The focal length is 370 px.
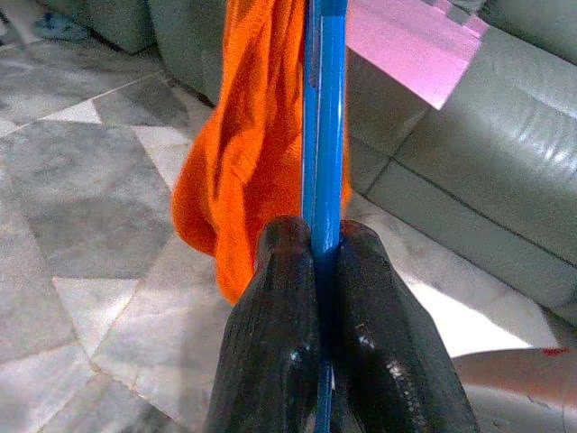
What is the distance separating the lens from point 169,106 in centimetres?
106.1

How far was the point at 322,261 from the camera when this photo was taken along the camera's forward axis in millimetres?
79

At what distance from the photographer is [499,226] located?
0.805 metres

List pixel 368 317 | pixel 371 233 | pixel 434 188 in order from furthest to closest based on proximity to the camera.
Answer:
1. pixel 434 188
2. pixel 371 233
3. pixel 368 317

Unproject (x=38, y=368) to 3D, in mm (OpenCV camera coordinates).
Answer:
(-450, 271, 653)

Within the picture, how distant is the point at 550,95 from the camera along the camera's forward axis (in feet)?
2.410

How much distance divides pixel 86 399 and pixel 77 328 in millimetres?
129

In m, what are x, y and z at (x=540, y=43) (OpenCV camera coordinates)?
(0.617, -0.427, 0.908)

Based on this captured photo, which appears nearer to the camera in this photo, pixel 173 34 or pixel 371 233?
pixel 371 233

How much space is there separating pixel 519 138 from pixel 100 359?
0.876 meters

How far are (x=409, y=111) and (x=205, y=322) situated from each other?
58.6 centimetres

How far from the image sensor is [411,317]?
0.202ft

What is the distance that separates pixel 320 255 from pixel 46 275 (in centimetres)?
83.8

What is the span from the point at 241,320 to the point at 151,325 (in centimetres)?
74.7

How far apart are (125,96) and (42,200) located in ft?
1.268

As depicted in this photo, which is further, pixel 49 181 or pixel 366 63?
pixel 49 181

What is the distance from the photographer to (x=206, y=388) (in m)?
0.695

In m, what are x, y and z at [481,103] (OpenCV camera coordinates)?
(0.359, -0.212, 0.689)

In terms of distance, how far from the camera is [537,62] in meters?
0.819

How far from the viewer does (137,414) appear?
0.644m

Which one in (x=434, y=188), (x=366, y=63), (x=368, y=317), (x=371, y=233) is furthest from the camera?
(x=434, y=188)

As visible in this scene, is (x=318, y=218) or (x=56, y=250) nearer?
(x=318, y=218)

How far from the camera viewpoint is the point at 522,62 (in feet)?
2.611
